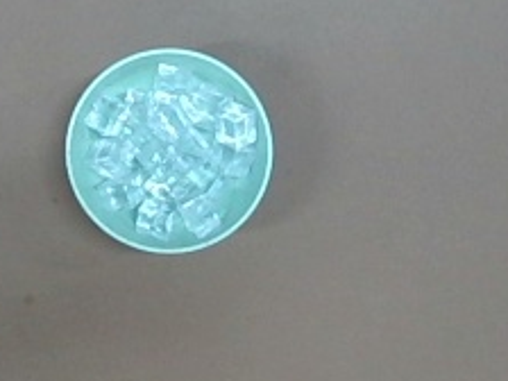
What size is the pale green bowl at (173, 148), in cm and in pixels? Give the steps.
True size ≈ 13.5 cm
Edges: (95, 225), (241, 79)
Size in the image = √((241 − 95)² + (225 − 79)²) = 206 px
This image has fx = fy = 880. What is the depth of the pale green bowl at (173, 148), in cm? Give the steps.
Distance from the camera = focal length × true size / size in the image = 880 × 13.5 / 206 = 57.7 cm
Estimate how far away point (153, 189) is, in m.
0.591
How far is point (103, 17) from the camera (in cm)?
60.3
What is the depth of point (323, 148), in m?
0.621
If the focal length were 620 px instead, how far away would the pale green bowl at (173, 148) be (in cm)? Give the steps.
Distance from the camera = focal length × true size / size in the image = 620 × 13.5 / 206 = 40.6 cm
